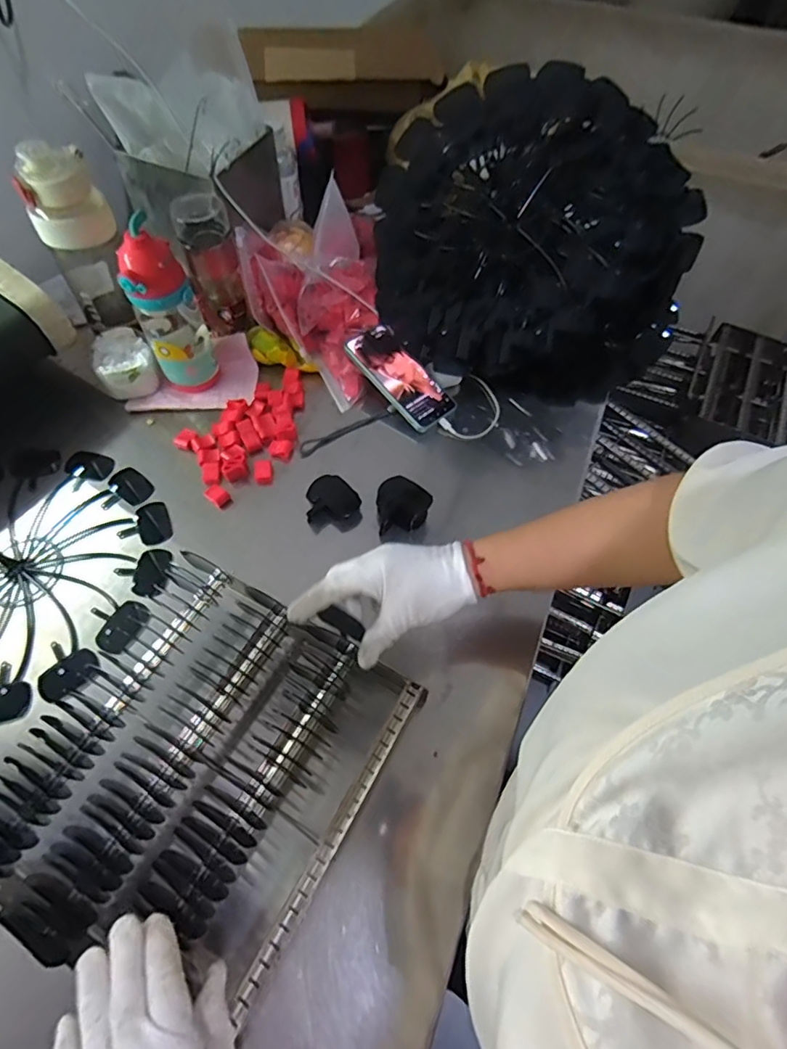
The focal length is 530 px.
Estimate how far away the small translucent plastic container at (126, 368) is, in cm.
71.8
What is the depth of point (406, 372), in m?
0.702
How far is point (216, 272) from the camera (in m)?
0.658
